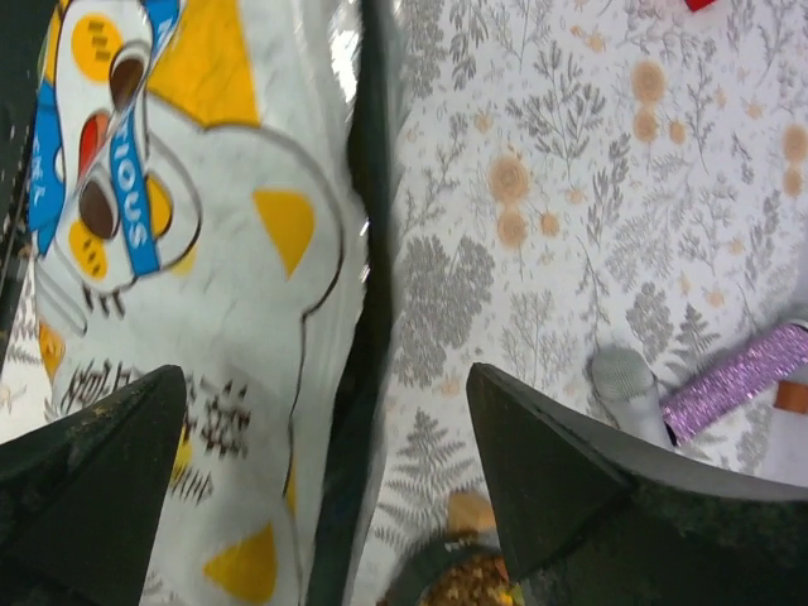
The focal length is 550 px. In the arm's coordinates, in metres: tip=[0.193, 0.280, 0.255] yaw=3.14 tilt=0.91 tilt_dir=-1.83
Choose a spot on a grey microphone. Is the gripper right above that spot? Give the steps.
Grey microphone: pixel (623, 378)
Going straight down, the gripper lands at: (221, 334)
Offset right in the image ≈ 0.326 m
Offset up in the image ≈ -0.041 m
Image right, in the arm's axes = (cos(yaw), sin(yaw)) = (cos(3.14), sin(3.14)) = (-1.000, 0.002)
Image up, in the arm's axes = (-sin(yaw), cos(yaw)) = (-0.002, -1.000)
Move = offset right × image right + offset up × image up = 0.326 × (-1.000, 0.002) + (-0.041) × (-0.002, -1.000) = (-0.326, 0.042) m
Goal = tip + move = (0.193, 0.280) + (-0.326, 0.042) = (-0.133, 0.322) m
Distance to move = √((-0.326)² + 0.042²) = 0.329 m
Lined up (within 0.02 m)? 0.329 ≥ 0.02, so no
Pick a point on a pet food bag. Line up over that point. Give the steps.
Pet food bag: pixel (198, 211)
Going straight down, the gripper lands at: (221, 334)
Offset right in the image ≈ -0.032 m
Offset up in the image ≈ 0.047 m
Image right, in the arm's axes = (cos(yaw), sin(yaw)) = (cos(3.14), sin(3.14)) = (-1.000, 0.002)
Image up, in the arm's axes = (-sin(yaw), cos(yaw)) = (-0.002, -1.000)
Move = offset right × image right + offset up × image up = -0.032 × (-1.000, 0.002) + 0.047 × (-0.002, -1.000) = (0.032, -0.047) m
Goal = tip + move = (0.193, 0.280) + (0.032, -0.047) = (0.225, 0.233) m
Distance to move = √(0.032² + (-0.047)²) = 0.057 m
Lined up to begin with (within 0.02 m)? 0.057 ≥ 0.02, so no
